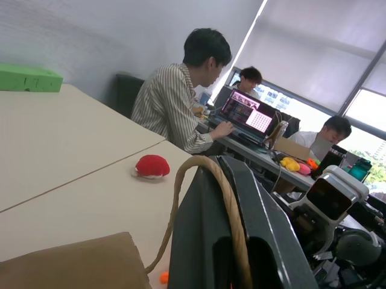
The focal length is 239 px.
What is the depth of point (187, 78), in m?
1.046
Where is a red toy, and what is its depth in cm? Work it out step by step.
Pixel: (151, 165)
Edge pixels: (135, 166), (169, 166)
Apparent size = 169 - 135 = 34 px
Real size ~ 7.4 cm
Distance = focal length * real size / apparent size = 239 * 7.4 / 34 = 52.0 cm
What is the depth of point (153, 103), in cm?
106.6
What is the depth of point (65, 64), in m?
0.866
